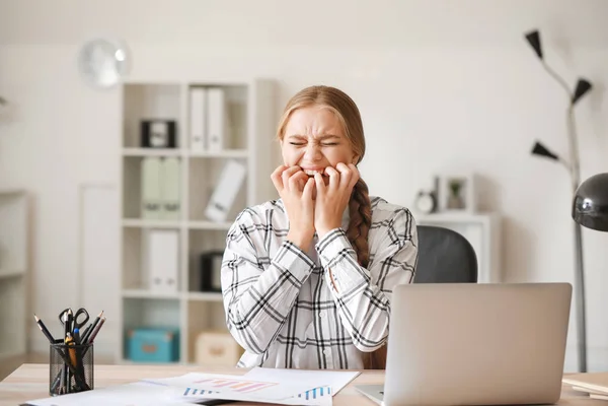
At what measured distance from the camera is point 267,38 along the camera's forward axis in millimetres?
4727

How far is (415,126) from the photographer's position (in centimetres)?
467

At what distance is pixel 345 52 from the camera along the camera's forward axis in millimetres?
4695

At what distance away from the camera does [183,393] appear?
4.98 feet

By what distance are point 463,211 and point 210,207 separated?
1.32m

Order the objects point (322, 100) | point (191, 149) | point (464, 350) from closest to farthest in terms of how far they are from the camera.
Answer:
point (464, 350) → point (322, 100) → point (191, 149)

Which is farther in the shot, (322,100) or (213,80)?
(213,80)

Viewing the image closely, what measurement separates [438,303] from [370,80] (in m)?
3.41

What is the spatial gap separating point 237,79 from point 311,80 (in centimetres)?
40

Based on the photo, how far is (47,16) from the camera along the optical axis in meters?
4.82

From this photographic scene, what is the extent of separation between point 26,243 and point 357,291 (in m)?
3.56

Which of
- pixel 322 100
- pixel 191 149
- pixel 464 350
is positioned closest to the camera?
pixel 464 350

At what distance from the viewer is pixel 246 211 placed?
2.02m

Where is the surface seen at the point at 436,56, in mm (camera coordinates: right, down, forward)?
(710, -786, 4637)

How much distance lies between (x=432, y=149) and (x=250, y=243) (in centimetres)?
285

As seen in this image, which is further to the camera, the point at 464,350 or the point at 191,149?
the point at 191,149

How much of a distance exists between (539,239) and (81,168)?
2.59 m

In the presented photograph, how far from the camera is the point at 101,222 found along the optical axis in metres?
4.97

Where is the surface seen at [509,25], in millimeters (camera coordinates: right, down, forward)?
(1083, -933, 4559)

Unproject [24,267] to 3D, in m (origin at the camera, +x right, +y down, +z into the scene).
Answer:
(-1.58, 0.36, 4.88)

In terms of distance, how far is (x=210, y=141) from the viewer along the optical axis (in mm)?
4500

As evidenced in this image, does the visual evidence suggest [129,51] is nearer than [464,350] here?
No

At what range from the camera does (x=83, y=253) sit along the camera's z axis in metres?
5.01
